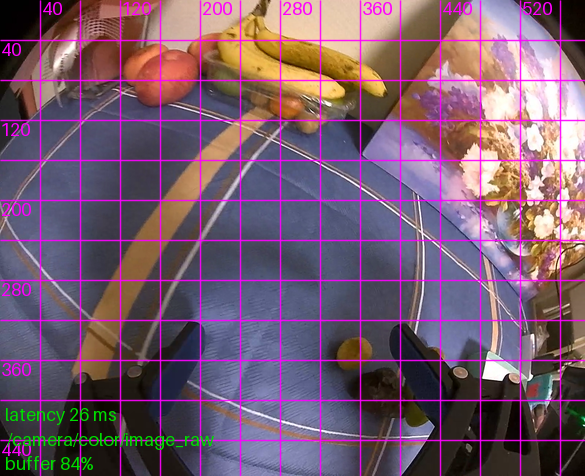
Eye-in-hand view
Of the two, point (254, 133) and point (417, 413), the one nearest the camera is point (417, 413).
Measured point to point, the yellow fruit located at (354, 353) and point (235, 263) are 10.0 cm apart.
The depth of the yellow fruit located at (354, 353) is 13.8 cm.
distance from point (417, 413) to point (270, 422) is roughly 11.6 cm
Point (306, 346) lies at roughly 14.5 cm from the camera.
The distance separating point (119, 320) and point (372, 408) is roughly 17.8 cm.
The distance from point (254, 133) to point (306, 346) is 20.3 cm.
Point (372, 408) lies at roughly 12.2 cm from the camera.
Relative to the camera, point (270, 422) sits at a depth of 11.6 cm.
